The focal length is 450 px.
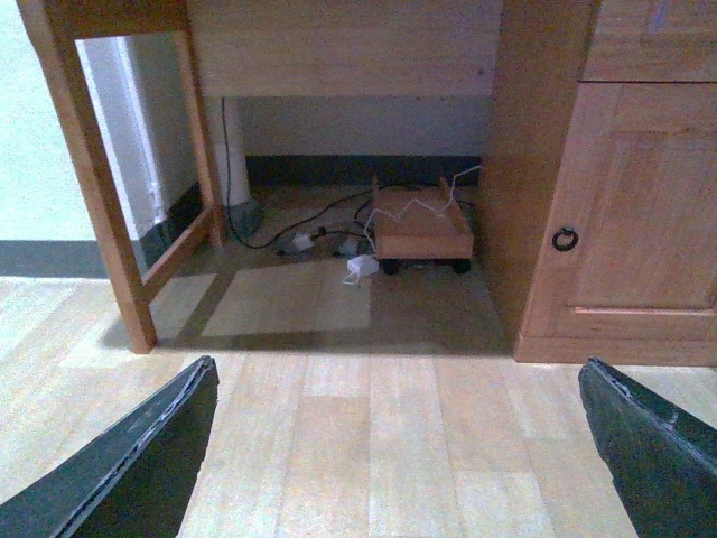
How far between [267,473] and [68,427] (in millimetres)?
361

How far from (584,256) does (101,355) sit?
3.086ft

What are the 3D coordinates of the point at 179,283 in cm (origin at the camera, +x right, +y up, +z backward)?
(-45.7, -2.2, -113.6)

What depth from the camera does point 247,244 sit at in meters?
1.32

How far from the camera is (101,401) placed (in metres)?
0.80

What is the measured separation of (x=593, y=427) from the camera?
95 mm

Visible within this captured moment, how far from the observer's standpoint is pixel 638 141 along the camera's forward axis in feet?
2.15

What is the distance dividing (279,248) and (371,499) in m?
0.81

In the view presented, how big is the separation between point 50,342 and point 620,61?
114.4 centimetres

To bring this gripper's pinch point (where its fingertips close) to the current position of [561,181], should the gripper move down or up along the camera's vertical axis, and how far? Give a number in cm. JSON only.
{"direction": "up", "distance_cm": 16.8}

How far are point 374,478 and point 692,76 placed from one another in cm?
72.8

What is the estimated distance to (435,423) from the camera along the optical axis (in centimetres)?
75.7

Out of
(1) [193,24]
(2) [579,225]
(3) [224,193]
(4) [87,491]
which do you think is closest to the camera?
(4) [87,491]

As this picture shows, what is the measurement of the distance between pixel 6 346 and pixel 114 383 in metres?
0.29

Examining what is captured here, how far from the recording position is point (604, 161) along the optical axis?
2.212ft

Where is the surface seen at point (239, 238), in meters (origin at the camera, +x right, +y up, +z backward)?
(-0.362, 0.109, -1.350)

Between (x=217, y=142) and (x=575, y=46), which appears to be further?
(x=217, y=142)

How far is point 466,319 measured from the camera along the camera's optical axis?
3.276ft

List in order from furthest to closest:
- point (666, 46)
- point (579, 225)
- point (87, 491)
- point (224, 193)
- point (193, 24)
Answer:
point (224, 193) > point (193, 24) > point (579, 225) > point (666, 46) > point (87, 491)

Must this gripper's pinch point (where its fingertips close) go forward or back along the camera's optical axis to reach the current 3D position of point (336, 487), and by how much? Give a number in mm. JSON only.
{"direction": "forward", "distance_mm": 559}

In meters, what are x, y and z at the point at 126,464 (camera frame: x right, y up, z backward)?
(-0.036, -0.029, -0.068)

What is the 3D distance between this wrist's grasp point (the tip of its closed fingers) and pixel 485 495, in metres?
0.64

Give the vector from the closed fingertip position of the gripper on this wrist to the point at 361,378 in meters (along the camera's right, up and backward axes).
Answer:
(-0.003, -0.176, -0.751)

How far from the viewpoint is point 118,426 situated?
7.5 centimetres

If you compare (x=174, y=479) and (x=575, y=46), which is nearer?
(x=174, y=479)

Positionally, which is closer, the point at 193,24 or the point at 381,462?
the point at 381,462

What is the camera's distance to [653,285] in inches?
30.83
